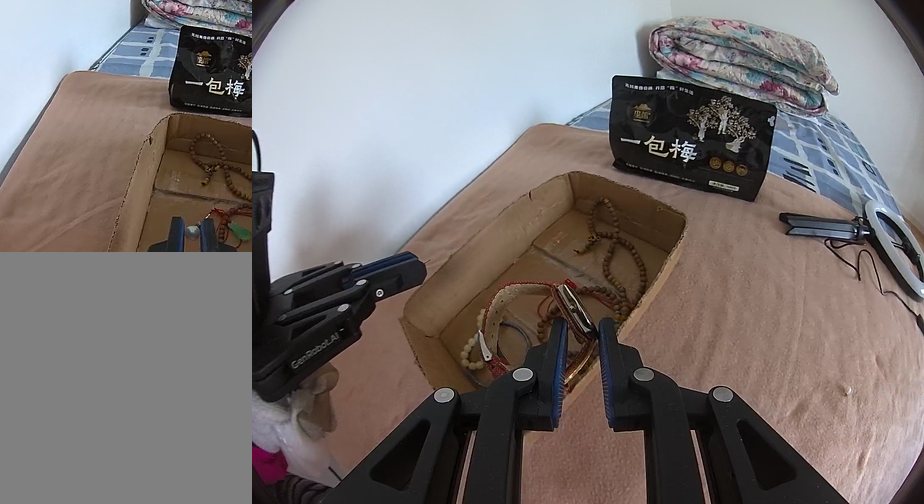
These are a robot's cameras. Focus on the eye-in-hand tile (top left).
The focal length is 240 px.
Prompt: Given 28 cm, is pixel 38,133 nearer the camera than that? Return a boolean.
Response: false

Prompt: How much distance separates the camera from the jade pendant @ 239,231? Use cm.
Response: 21.9

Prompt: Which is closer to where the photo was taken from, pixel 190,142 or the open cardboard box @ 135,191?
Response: open cardboard box @ 135,191

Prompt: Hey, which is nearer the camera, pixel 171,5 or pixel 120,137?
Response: pixel 120,137

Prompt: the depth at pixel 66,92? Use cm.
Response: 47.0

